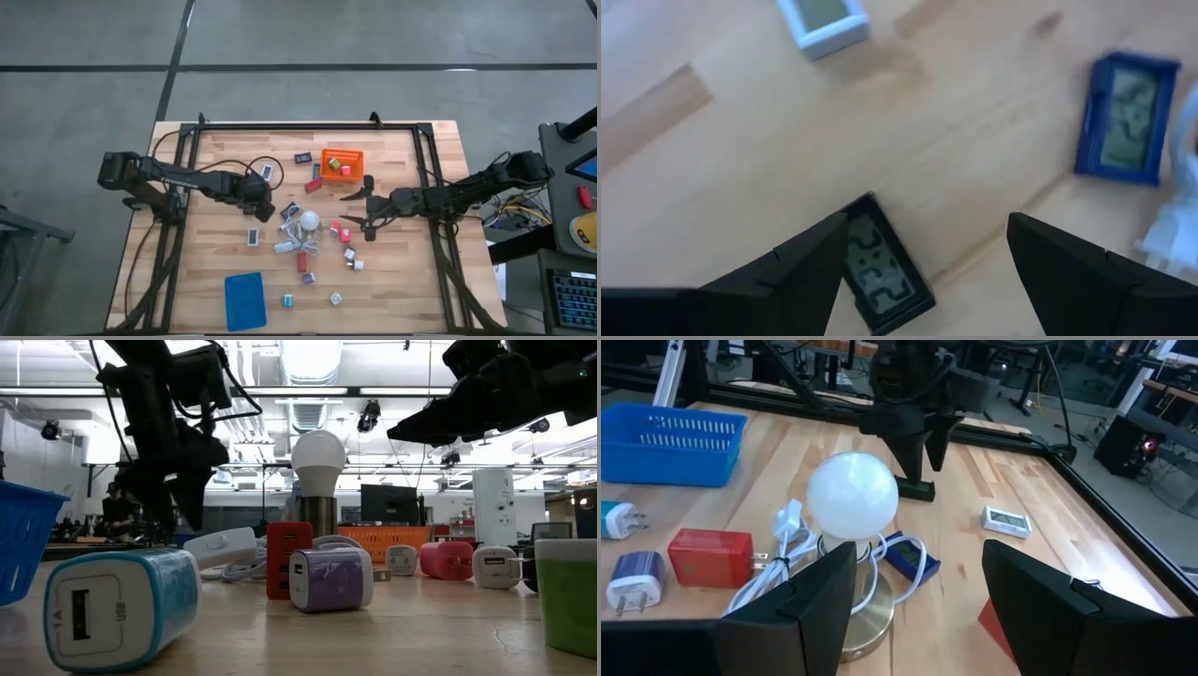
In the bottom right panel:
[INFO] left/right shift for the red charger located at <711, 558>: 162 millimetres to the left
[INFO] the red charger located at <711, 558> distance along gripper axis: 118 millimetres
